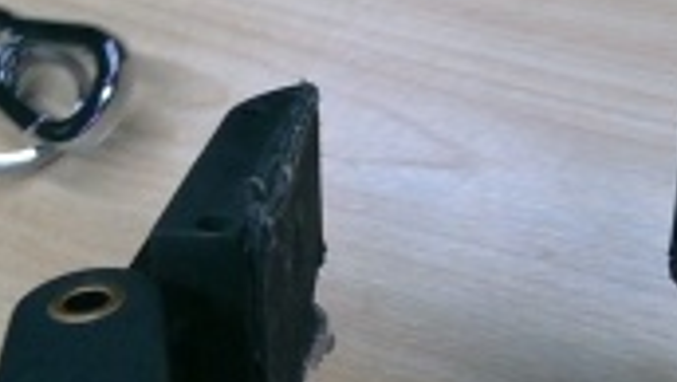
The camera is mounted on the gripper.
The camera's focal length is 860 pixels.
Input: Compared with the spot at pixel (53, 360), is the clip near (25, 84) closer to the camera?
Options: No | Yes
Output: No
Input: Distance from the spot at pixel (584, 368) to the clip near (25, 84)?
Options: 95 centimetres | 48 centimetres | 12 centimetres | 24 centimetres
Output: 12 centimetres
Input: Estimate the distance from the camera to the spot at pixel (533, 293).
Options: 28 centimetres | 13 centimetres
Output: 13 centimetres
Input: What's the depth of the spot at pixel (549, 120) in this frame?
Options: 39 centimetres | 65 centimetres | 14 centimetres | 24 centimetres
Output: 14 centimetres
